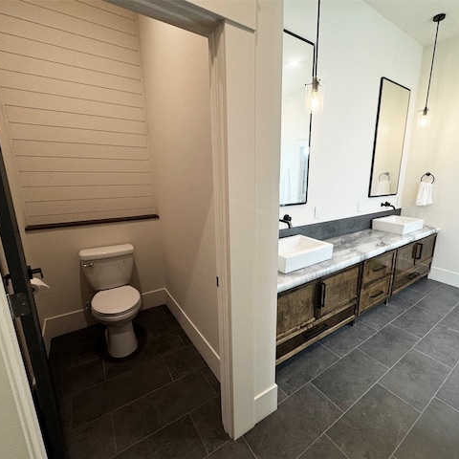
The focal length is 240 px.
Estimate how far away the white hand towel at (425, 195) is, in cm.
303.0
